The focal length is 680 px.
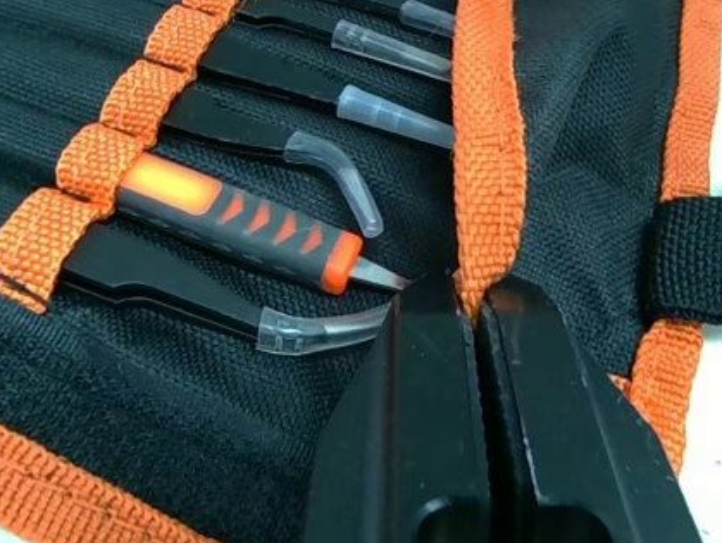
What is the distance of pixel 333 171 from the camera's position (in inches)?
4.42

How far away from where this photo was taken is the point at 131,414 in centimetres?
9.2

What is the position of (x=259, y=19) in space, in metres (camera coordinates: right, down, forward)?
(-0.020, -0.049, 0.129)

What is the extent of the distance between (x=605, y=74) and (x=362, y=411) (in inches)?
3.56

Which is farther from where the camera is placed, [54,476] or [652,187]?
[652,187]

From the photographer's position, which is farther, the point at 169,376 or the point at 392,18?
the point at 392,18

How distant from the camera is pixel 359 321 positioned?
100mm

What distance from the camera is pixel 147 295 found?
100 millimetres

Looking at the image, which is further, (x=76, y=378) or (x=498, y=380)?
(x=76, y=378)

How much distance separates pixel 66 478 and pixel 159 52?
0.236ft

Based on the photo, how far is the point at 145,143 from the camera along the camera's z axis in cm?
11.1

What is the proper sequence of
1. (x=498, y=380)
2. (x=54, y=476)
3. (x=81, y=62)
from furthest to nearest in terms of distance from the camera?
1. (x=81, y=62)
2. (x=54, y=476)
3. (x=498, y=380)

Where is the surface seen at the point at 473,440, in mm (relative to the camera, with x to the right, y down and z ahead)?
(10, 15, 62)

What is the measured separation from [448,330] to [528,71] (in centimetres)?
6.7

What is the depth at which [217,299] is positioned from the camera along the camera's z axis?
0.329 feet

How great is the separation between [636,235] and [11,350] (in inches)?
3.82

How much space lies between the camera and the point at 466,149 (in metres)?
0.10

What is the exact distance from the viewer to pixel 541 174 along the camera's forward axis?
0.370ft

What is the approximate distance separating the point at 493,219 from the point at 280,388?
0.04m

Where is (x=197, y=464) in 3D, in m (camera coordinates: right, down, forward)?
(-0.021, 0.024, 0.090)

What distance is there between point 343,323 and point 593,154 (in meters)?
0.06

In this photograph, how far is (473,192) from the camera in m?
0.09

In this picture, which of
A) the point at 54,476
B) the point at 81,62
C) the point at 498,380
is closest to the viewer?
the point at 498,380
